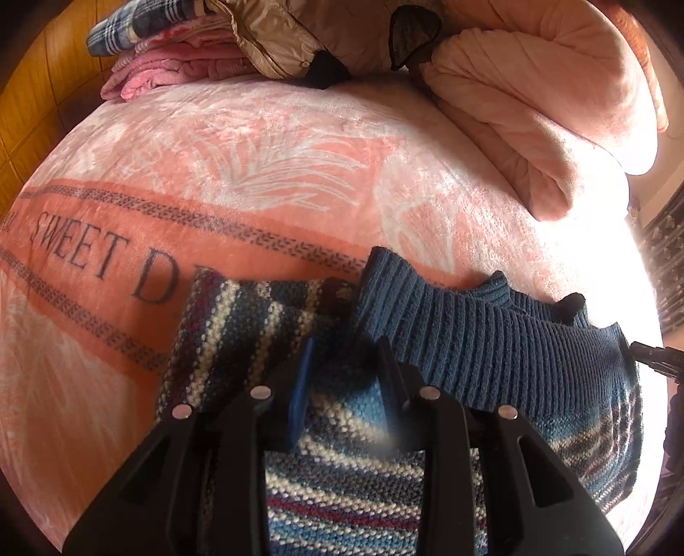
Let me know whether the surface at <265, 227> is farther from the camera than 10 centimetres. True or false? true
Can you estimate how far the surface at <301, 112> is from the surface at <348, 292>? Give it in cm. ~25.9 centimetres
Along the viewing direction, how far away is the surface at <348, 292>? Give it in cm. ~15.8 centimetres
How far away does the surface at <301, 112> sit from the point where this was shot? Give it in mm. ~281 millimetres
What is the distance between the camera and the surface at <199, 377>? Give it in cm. ~10.6 centimetres
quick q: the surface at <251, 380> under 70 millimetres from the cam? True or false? false
